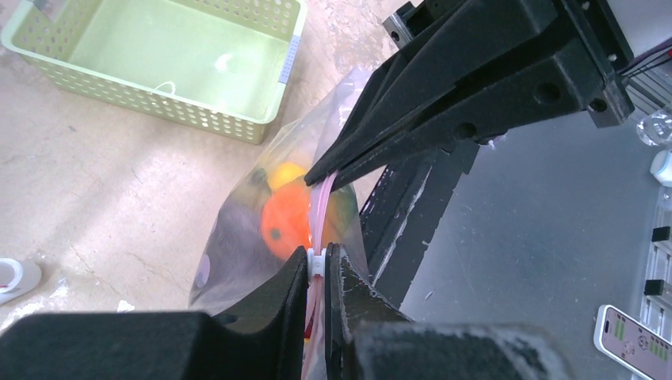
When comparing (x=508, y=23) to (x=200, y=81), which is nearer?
(x=508, y=23)

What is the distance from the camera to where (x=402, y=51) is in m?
0.164

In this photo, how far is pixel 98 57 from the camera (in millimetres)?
457

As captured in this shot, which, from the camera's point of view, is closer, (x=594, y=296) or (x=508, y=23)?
(x=508, y=23)

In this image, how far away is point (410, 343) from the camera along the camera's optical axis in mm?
32

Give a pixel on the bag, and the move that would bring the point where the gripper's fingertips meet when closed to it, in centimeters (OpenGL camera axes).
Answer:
[238,229], offset (-6.2, -0.1, -8.4)

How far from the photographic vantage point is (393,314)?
76 millimetres

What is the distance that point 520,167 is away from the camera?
59.9 centimetres

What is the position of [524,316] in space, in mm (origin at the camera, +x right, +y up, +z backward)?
(278, -188, -514)

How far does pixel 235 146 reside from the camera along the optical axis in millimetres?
476

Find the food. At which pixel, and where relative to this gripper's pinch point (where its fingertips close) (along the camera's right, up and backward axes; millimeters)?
[288, 222], offset (-22, 8, -42)

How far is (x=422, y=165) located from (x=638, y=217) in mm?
458

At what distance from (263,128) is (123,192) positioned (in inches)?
7.50

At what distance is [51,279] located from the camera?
0.372 metres

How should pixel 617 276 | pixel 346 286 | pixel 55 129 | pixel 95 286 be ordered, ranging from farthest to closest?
pixel 617 276, pixel 55 129, pixel 95 286, pixel 346 286

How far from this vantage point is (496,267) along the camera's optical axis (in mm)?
526

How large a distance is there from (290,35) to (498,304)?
0.522m

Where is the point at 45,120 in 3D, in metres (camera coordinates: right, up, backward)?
(-0.367, 0.090, -0.417)

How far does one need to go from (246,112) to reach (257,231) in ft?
1.067
